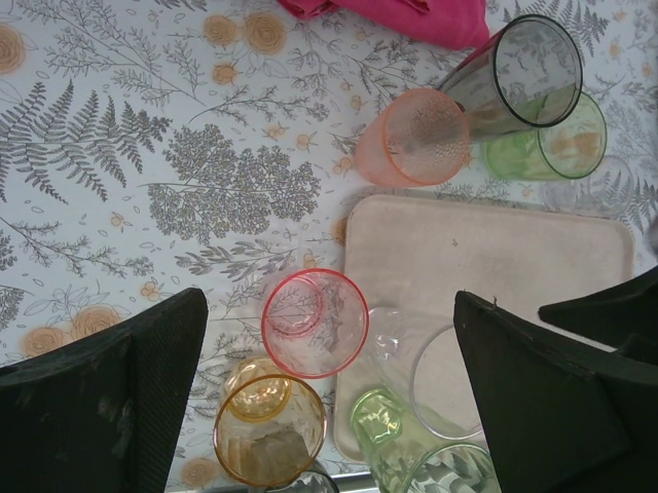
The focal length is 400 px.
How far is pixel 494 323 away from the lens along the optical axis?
112 millimetres

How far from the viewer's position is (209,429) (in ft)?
1.209

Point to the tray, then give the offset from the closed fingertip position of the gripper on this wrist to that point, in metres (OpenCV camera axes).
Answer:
(494, 257), offset (0.188, -0.008, 0.300)

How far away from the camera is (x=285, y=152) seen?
1.258ft

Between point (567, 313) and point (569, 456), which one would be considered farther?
point (567, 313)

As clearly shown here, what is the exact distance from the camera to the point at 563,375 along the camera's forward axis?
3.09 inches

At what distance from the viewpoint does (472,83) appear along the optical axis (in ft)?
1.014

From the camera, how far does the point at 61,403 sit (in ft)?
0.227

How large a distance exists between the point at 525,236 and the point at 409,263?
15.2cm

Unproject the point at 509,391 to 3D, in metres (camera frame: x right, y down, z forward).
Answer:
(0.047, 0.037, 0.102)

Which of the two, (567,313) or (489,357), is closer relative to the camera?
(489,357)

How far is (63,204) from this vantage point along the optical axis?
1.088ft

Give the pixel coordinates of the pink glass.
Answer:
[314, 324]

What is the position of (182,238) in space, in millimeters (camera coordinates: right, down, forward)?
(-127, -8, 359)

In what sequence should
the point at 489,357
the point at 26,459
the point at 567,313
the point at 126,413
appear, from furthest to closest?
the point at 567,313 → the point at 489,357 → the point at 126,413 → the point at 26,459

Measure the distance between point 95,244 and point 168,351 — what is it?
0.894ft

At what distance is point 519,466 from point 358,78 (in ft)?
1.242

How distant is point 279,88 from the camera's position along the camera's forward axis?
380 mm

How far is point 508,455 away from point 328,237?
30.4 cm
